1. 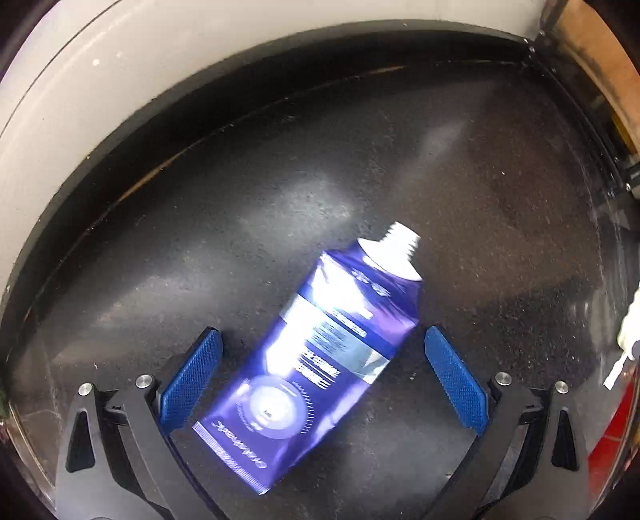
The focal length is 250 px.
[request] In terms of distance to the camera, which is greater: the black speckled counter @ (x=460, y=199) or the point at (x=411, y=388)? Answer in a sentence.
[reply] Between the black speckled counter @ (x=460, y=199) and the point at (x=411, y=388), the one lying at greater depth is the black speckled counter @ (x=460, y=199).
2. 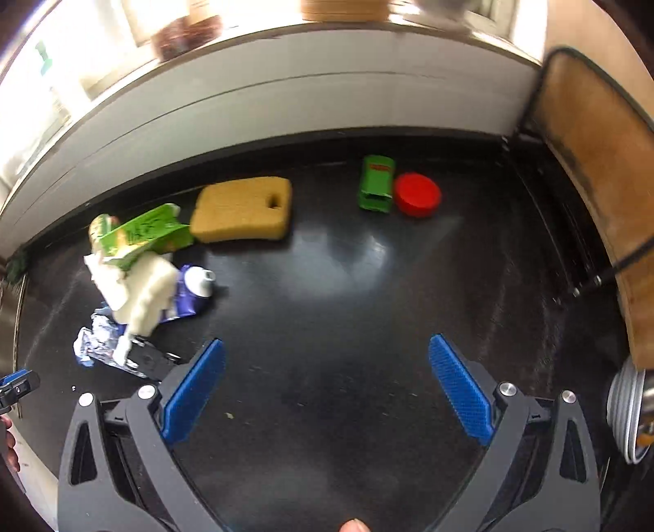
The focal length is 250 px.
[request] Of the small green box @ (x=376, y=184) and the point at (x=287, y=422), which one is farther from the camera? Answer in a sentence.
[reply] Between the point at (x=287, y=422) and the small green box @ (x=376, y=184), the object deeper in the scene is the small green box @ (x=376, y=184).
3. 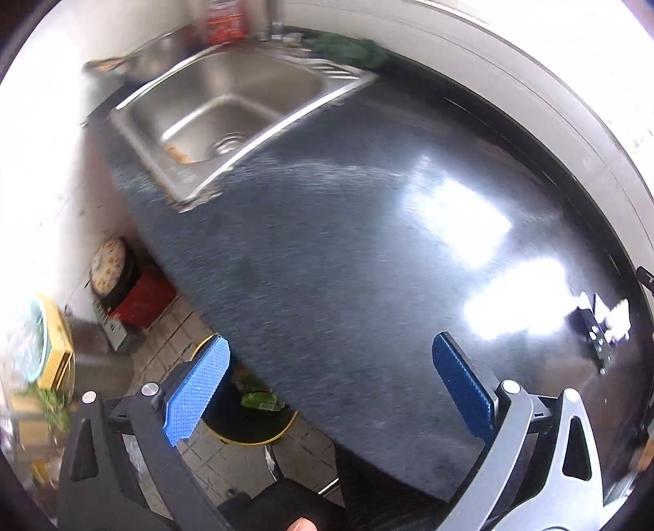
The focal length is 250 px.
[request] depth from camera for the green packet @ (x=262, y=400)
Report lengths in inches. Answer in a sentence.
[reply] The green packet @ (x=262, y=400) has a depth from the camera of 23.8 in.
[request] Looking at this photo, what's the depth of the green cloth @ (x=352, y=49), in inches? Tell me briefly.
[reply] The depth of the green cloth @ (x=352, y=49) is 13.7 in.
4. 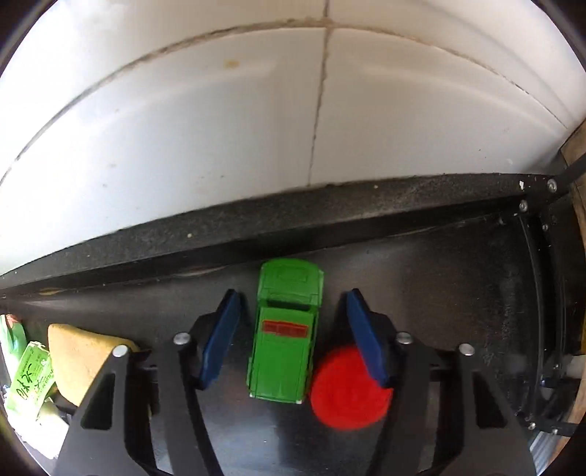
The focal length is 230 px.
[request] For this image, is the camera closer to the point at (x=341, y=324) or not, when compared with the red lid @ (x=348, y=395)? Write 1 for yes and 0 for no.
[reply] 0
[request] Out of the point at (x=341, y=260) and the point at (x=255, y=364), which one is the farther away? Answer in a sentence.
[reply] Out of the point at (x=341, y=260) and the point at (x=255, y=364), the one further from the camera is the point at (x=341, y=260).
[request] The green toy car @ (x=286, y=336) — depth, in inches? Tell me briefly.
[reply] The green toy car @ (x=286, y=336) sits 3.9 in from the camera.
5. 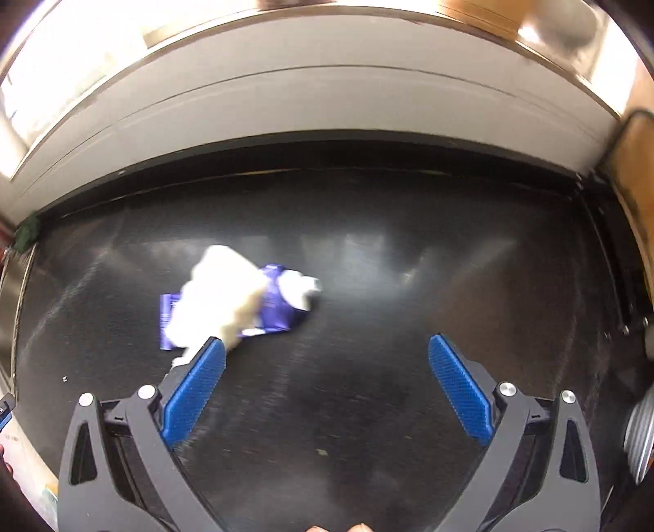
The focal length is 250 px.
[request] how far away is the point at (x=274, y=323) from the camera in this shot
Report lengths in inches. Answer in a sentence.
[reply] The point at (x=274, y=323) appears at a camera distance of 7.7 in.
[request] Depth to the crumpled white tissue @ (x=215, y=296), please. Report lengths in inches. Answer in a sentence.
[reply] Looking through the camera, the crumpled white tissue @ (x=215, y=296) is about 6.7 in away.
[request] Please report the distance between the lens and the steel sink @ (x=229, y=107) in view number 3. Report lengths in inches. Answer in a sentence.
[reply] The steel sink @ (x=229, y=107) in view number 3 sits 22.7 in from the camera.
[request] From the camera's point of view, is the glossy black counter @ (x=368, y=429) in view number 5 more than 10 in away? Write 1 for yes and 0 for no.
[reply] 0
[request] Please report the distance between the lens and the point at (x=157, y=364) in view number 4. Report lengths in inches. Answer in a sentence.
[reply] The point at (x=157, y=364) in view number 4 lies at roughly 2.3 in from the camera.
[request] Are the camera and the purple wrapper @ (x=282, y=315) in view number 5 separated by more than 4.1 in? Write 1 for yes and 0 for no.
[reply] 1
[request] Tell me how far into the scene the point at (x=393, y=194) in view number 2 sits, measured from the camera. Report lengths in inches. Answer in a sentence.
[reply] From the look of it, the point at (x=393, y=194) in view number 2 is 10.2 in from the camera.
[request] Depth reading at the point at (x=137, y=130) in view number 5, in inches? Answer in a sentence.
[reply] The camera is separated from the point at (x=137, y=130) in view number 5 by 8.4 in.
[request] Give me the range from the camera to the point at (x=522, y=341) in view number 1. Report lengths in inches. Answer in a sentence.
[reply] The scene depth at the point at (x=522, y=341) in view number 1 is 5.3 in.
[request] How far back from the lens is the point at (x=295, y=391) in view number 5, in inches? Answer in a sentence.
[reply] The depth of the point at (x=295, y=391) in view number 5 is 7.1 in.
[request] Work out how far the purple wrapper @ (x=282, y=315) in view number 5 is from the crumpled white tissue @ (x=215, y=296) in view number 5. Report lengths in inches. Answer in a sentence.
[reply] The Euclidean distance from the purple wrapper @ (x=282, y=315) in view number 5 to the crumpled white tissue @ (x=215, y=296) in view number 5 measures 2.2 in.
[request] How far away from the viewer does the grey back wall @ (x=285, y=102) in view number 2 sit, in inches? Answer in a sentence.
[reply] The depth of the grey back wall @ (x=285, y=102) in view number 2 is 9.2 in.
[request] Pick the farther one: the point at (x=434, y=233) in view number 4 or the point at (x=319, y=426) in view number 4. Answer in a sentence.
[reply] Of the two, the point at (x=434, y=233) in view number 4 and the point at (x=319, y=426) in view number 4, the farther is the point at (x=434, y=233) in view number 4.
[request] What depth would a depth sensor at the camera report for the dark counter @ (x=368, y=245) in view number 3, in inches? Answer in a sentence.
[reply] The depth of the dark counter @ (x=368, y=245) in view number 3 is 10.1 in.
